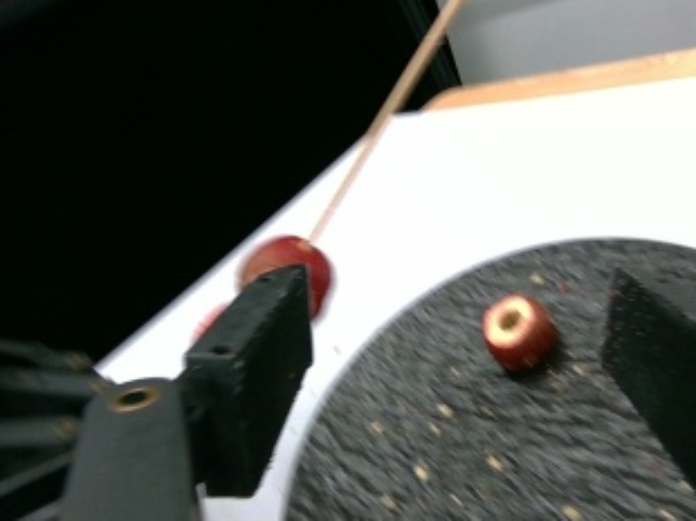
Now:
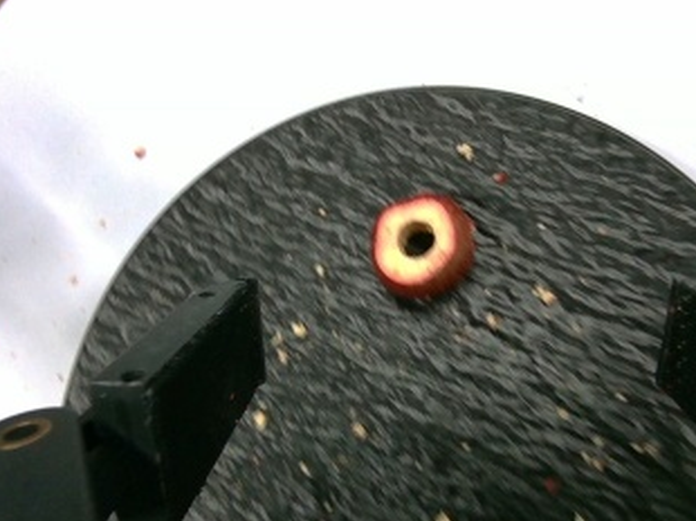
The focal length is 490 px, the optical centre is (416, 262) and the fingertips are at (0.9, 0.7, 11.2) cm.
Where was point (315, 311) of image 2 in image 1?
[457, 394]
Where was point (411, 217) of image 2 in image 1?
[506, 307]
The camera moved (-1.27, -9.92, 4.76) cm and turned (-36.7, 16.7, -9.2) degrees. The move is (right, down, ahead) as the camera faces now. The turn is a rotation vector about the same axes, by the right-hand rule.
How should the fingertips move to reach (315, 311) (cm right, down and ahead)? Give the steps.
In image 1: (457, 394)
Lens distortion: small
Corrected for the turn = (457, 394) rotated by (36.7, -16.7, 9.2) degrees = (311, 59)
Shift in y = 59 - 311 = -252 px
Pixels from centre = 59 - 262 = -203 px
Depth = (focal length * move down - pixels from centre * move ahead) / shift = (490 * (-9.92) - (-203) * 4.76) / (-252) = (-4860.8 - (-966.28)) / (-252) = -3894.52 / (-252) = 15.5 cm
Right of the camera = (x - centre x) * depth / focal length = (315 - 416) * 15.5 / 490 = -3.2 cm
Down from the camera = (y - centre y) * depth / focal length = (311 - 262) * 15.5 / 490 = 1.6 cm
From the fingertips = (right, down, depth) - fingertips = (-3.2, 1.6, 15.5) - (0.9, 0.7, 11.2) = (-4.1, 0.9, 4.3) cm
Between the fingers? no
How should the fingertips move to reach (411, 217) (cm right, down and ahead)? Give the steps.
In image 1: (506, 307)
Lens distortion: small
Corrected for the turn = (506, 307) rotated by (36.7, -16.7, 9.2) degrees = (379, -33)
Shift in y = -33 - 217 = -250 px
Pixels from centre = -33 - 262 = -295 px
Depth = (focal length * move down - pixels from centre * move ahead) / shift = (490 * (-9.92) - (-295) * 4.76) / (-250) = (-4860.8 - (-1404.2)) / (-250) = -3456.6 / (-250) = 13.8 cm
Right of the camera = (x - centre x) * depth / focal length = (411 - 416) * 13.8 / 490 = -0.1 cm
Down from the camera = (y - centre y) * depth / focal length = (217 - 262) * 13.8 / 490 = -1.3 cm
From the fingertips = (right, down, depth) - fingertips = (-0.1, -1.3, 13.8) - (0.9, 0.7, 11.2) = (-1.0, -2.0, 2.6) cm
Between the fingers? no
